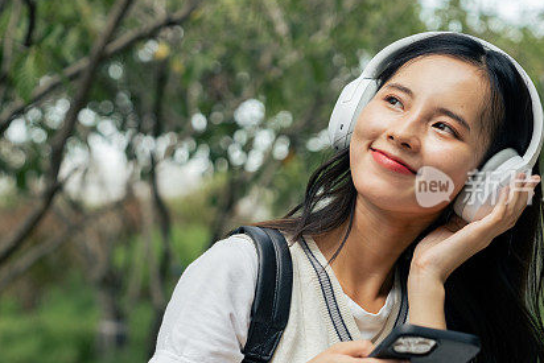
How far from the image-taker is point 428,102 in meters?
1.57

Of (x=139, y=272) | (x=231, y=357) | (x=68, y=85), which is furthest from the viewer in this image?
(x=139, y=272)

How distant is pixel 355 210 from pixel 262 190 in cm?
486

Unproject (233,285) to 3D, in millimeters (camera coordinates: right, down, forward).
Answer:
(-56, 151, 1447)

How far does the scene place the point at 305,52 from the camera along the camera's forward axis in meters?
4.46

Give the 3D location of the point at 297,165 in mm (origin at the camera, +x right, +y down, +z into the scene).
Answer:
(151, -94, 6013)

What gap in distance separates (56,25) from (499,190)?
7.41 feet

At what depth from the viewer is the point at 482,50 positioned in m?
1.65

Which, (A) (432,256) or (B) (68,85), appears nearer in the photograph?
(A) (432,256)

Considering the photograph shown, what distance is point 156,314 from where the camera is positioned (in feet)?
18.9

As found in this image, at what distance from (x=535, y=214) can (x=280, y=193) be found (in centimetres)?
500

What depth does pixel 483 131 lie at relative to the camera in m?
1.60

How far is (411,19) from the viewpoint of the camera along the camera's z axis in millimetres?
5818

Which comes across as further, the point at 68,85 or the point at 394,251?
the point at 68,85

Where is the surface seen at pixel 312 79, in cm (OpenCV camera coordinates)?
(19, -49, 487)

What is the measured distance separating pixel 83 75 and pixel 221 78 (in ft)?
7.42

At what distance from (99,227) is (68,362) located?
1.14 m

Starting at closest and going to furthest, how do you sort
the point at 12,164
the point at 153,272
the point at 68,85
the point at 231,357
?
the point at 231,357, the point at 68,85, the point at 12,164, the point at 153,272

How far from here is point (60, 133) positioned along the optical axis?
139 inches

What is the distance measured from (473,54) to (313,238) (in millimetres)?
390

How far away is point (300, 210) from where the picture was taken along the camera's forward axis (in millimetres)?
1923

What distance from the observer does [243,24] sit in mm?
5674

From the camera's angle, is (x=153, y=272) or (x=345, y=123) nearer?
(x=345, y=123)
